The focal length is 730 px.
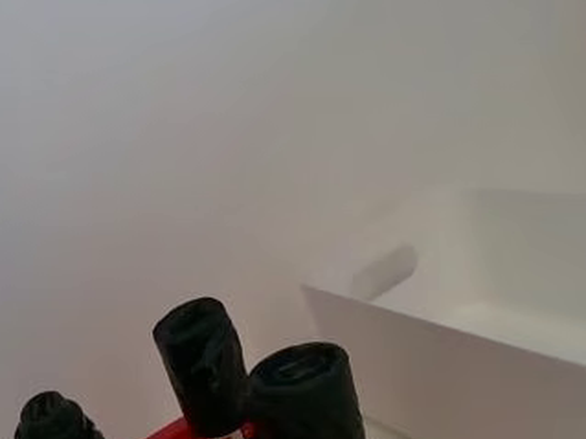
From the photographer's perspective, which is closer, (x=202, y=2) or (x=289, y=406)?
(x=289, y=406)

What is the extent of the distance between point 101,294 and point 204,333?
165mm

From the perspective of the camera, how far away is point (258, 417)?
331mm

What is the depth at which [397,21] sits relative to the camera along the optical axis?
672 mm

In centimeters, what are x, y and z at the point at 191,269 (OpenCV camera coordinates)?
(-8.1, 4.0, 57.3)

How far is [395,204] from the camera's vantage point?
0.70 metres

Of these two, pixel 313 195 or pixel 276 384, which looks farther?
pixel 313 195

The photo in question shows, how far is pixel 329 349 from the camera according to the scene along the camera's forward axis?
0.34m

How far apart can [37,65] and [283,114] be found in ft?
0.69

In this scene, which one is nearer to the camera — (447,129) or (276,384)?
(276,384)

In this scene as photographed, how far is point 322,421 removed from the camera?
326 mm

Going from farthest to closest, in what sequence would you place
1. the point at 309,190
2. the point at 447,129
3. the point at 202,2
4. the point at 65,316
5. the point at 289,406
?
the point at 447,129 → the point at 309,190 → the point at 202,2 → the point at 65,316 → the point at 289,406

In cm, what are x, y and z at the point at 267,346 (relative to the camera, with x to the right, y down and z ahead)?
(-2.3, 11.1, 63.3)

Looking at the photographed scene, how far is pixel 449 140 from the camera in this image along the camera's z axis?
73.4cm

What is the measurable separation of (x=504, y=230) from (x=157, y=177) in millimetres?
285

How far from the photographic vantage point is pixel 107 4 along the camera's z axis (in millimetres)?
503

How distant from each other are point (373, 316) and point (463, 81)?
341 mm

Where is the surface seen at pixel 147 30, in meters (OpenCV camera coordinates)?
(-0.106, -0.138, 0.524)

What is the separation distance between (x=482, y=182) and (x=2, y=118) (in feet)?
1.61

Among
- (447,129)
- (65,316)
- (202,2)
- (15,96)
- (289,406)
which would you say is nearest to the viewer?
(289,406)

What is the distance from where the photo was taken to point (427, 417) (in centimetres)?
48.5

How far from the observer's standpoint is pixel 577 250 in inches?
22.73

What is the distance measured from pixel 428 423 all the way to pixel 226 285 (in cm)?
19.7
